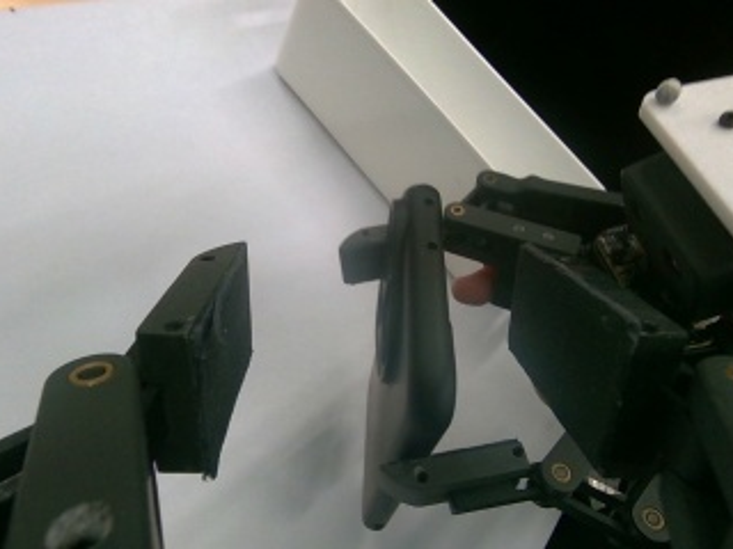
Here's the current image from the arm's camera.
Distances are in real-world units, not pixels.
- What's the distance between point column 454, row 158 and point column 175, row 101? Round it. Reply in plain English.
- ~20 cm
- Distance of point column 608, row 243 relative to point column 108, row 369? Round it. Reply in plain English.
- About 16 cm, straight-line.
- I need to know which is nearer the camera, point column 608, row 243 or point column 454, row 158. Reply in plain English.
- It's point column 608, row 243.
- Based on this photo, what's the distance between point column 264, row 83 and point column 280, row 481? Round it. Reply in plain English.
- Approximately 30 cm.
- Guess how far point column 175, row 101 is from the lens. Round it. Reply in plain English.
- I'd estimate 35 cm.
- Say the depth of point column 264, row 83. Round it. Reply in plain English.
- 40 cm.
